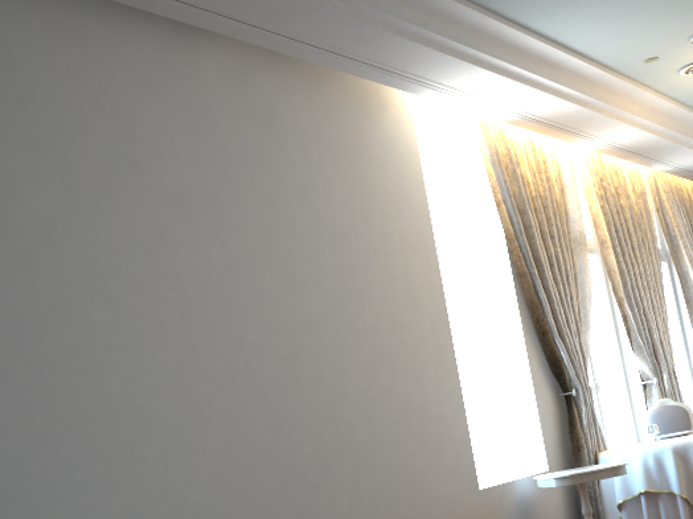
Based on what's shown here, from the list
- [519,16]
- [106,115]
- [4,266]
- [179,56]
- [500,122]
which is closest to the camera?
[4,266]

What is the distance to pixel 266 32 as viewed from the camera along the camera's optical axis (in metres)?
7.80

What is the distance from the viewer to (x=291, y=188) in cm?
835

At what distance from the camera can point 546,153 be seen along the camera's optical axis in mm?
12194

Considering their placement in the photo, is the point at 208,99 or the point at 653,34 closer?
the point at 208,99

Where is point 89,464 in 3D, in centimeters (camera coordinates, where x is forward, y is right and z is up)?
(624, -135, -108)

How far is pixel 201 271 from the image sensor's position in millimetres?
7340

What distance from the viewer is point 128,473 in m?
6.45

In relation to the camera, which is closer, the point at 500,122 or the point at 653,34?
the point at 653,34

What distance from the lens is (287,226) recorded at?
821cm

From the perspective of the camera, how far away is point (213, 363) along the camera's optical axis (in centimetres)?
723

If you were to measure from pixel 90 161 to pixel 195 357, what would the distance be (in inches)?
51.7

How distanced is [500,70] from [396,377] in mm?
2685

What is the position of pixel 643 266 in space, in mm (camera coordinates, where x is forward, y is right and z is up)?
(13555, 3469, -77)

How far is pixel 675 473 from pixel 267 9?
5.70 m

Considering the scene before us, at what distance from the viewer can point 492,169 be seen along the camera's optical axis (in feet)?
35.8

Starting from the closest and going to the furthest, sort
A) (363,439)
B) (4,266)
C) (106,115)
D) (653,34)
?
(4,266)
(106,115)
(363,439)
(653,34)

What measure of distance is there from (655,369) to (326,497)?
21.3ft

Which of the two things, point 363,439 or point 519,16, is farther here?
point 519,16

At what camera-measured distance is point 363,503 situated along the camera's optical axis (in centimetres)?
819

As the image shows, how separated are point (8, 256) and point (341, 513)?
3054 millimetres

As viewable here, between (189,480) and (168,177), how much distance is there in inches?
72.9

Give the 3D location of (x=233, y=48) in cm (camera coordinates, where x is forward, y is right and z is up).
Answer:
(815, -78, 146)
